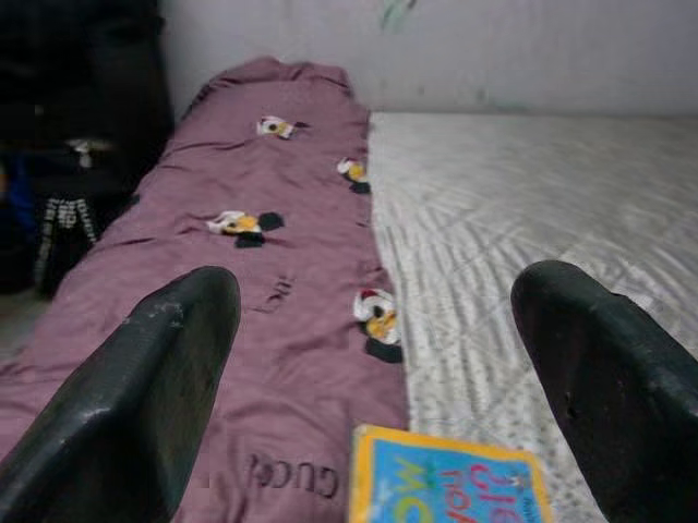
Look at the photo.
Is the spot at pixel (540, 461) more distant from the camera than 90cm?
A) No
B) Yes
A
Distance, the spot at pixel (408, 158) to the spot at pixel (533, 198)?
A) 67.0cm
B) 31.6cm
B
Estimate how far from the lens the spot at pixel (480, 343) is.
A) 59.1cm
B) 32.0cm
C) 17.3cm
A
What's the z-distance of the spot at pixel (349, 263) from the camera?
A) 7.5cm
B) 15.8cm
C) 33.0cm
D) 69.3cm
D
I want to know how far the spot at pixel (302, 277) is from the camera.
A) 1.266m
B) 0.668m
B
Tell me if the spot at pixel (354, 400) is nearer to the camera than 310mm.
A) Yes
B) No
B
